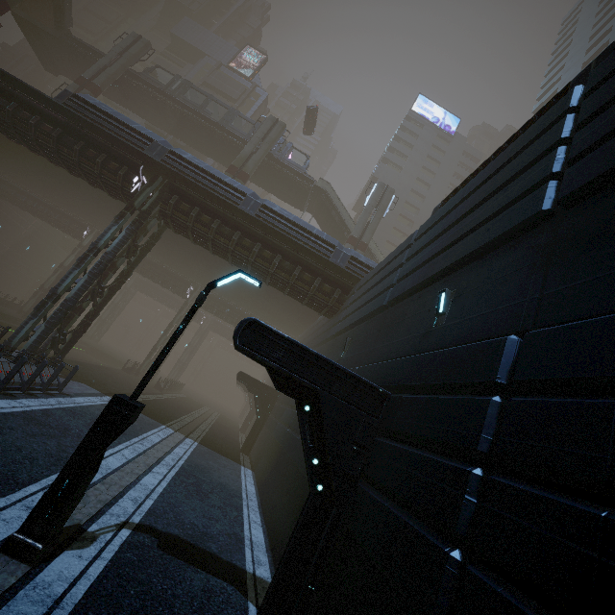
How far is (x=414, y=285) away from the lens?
352 inches

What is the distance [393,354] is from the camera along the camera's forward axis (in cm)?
833

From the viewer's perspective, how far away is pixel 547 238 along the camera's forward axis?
5031mm

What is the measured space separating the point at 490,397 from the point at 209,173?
18.2 metres

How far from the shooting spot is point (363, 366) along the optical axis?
30.7 ft

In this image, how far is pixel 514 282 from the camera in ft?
17.1

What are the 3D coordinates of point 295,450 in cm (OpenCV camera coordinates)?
(-45, 533, 1148)

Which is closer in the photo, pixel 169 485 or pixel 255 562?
pixel 255 562

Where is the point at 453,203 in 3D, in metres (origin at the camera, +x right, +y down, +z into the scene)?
(4.55, -3.26, 9.61)

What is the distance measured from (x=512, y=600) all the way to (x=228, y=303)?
35.7m

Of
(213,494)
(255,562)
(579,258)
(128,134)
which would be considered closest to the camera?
(579,258)

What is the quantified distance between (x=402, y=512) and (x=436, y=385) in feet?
6.76

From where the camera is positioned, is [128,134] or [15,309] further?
[15,309]

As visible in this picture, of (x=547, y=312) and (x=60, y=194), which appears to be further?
(x=60, y=194)

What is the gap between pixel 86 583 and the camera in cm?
471

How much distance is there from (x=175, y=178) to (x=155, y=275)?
21.5 meters

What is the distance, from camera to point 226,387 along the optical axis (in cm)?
7062

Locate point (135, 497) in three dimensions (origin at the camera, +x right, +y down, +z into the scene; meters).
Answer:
(-4.51, 4.96, 8.04)

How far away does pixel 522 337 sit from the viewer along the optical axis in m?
4.64

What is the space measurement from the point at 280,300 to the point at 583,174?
2380 centimetres

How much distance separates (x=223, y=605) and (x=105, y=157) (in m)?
20.4

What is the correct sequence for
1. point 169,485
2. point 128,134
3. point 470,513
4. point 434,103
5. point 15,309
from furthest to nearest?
1. point 434,103
2. point 15,309
3. point 128,134
4. point 169,485
5. point 470,513

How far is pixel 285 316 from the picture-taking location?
31078 mm
